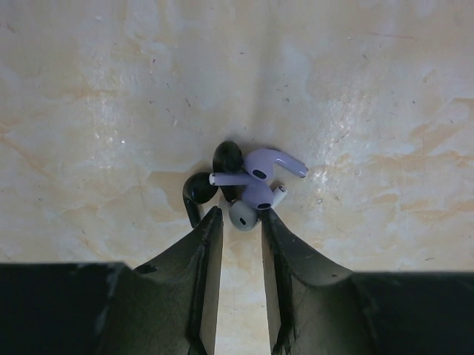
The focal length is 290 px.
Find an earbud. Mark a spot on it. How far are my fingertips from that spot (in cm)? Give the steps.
Where the fingertips would meet: pixel (242, 215), depth ~ 14.9 cm
Earbud: pixel (259, 162), depth ~ 13.7 cm
Ahead = object depth - fingertip depth = 13.7 - 14.9 = -1.2 cm
Right of the fingertips ~ 0.8 cm
Down from the fingertips ~ -2.7 cm
Total distance = sqrt(ahead**2 + right**2 + down**2) = sqrt((-1.2)**2 + 0.8**2 + (-2.7)**2) = 3.1 cm
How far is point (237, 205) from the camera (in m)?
0.145
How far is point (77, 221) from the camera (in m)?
0.155
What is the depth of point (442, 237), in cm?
16.8
